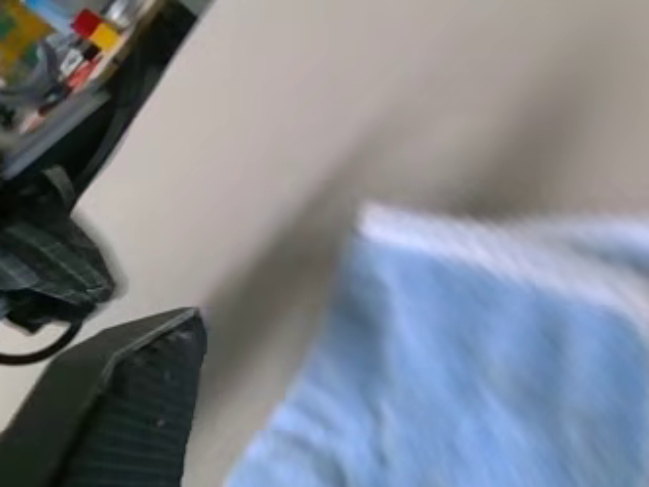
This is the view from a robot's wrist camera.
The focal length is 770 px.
How long would a straight line from the point at x=165, y=319 to the point at x=75, y=227 be? Use millimeters.
=> 177
Looking at this photo, would you say the point at x=75, y=227 is nearer to the camera than the point at x=339, y=315?
=> yep
Which is nearer to the camera, would you say: the point at x=165, y=319 or the point at x=411, y=480?
=> point at x=165, y=319
